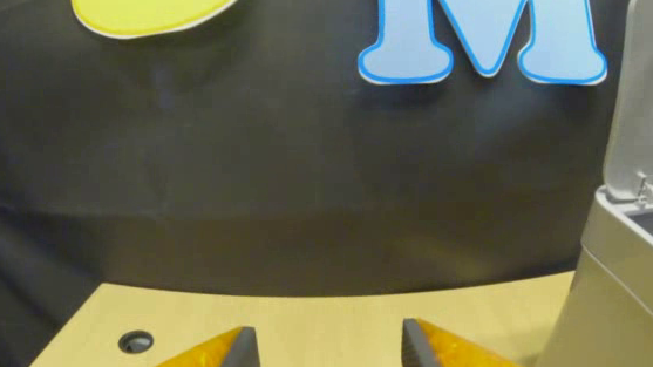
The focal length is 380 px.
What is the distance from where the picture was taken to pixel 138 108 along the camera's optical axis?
1.389 ft

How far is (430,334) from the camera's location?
123mm

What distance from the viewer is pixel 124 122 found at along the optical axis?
0.430m

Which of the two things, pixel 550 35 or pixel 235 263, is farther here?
pixel 235 263

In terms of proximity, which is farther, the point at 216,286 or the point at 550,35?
the point at 216,286

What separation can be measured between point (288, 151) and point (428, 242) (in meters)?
0.240

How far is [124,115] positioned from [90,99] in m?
0.060

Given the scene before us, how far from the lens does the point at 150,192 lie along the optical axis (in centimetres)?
47.1

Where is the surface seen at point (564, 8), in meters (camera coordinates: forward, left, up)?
(0.357, -0.304, 0.245)

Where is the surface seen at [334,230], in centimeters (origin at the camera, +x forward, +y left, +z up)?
(49.9, -1.1, -7.2)

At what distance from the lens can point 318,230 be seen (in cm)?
50.0

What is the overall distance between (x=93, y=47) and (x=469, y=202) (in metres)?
0.553

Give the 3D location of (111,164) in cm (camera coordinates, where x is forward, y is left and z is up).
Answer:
(45.3, 29.2, 2.5)

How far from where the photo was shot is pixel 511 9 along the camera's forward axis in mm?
358

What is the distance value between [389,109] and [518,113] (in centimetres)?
17.1

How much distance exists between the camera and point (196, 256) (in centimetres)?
51.9

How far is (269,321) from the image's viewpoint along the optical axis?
0.532m

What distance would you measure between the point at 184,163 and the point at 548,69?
480 millimetres

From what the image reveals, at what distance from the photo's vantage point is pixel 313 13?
15.09 inches

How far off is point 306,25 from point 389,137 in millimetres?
180
